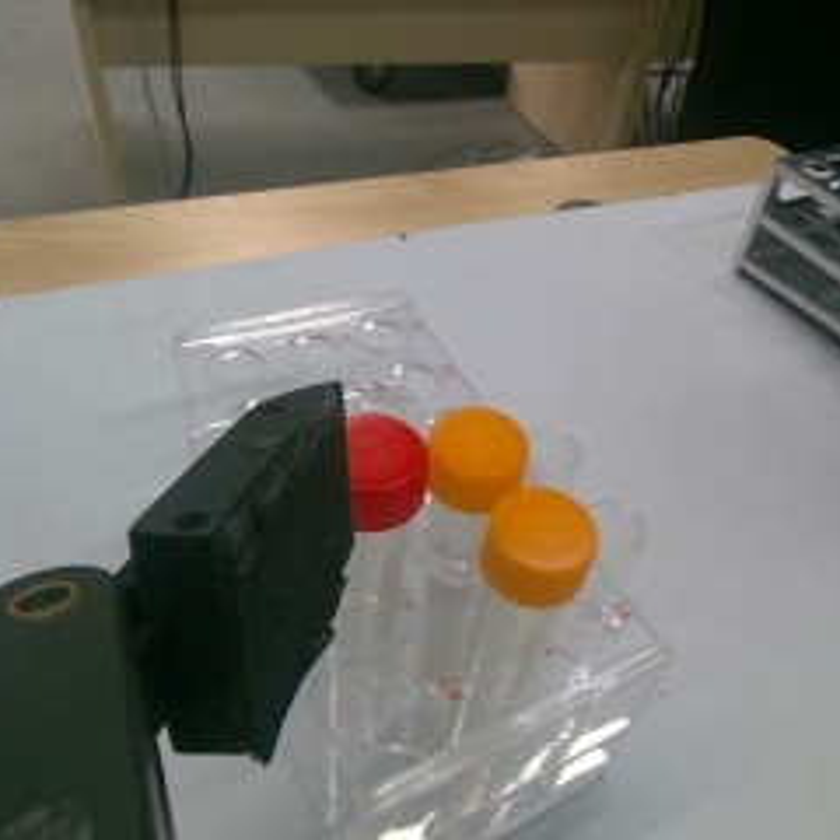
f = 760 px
Q: If the column index for the orange cap located at (540, 547) were accidentally copied from the red cap located at (386, 446), would it be too small or too large, with columns numbered left to right?
A: too small
Q: Suppose I rotate this shot 90° counterclockwise to make it portrait. Will the red cap located at (386, 446) sit higher or lower in the frame than the orange cap located at (540, 547)?
A: lower
